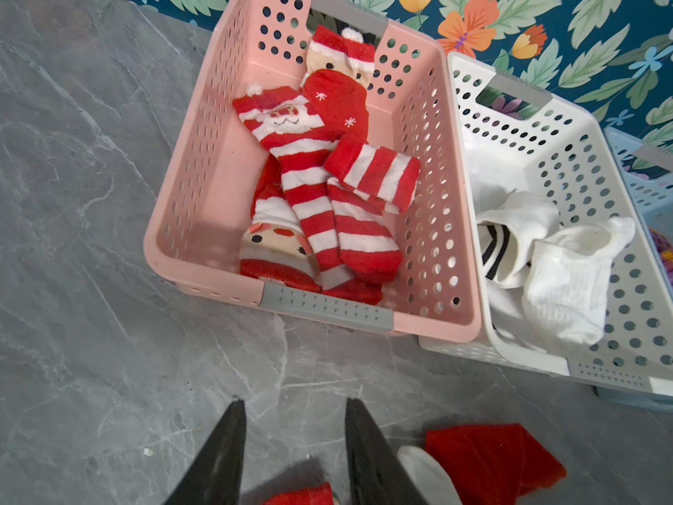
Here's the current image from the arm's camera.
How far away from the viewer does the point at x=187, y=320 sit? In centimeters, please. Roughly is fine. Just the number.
20
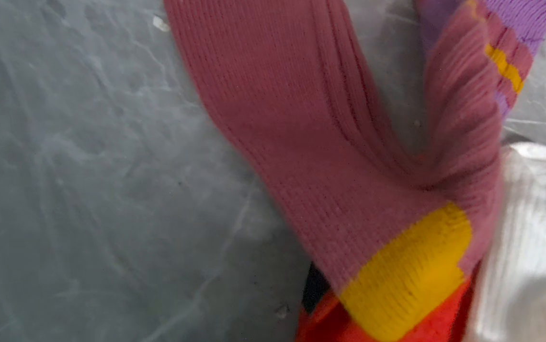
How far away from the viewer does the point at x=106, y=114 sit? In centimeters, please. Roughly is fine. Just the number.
12
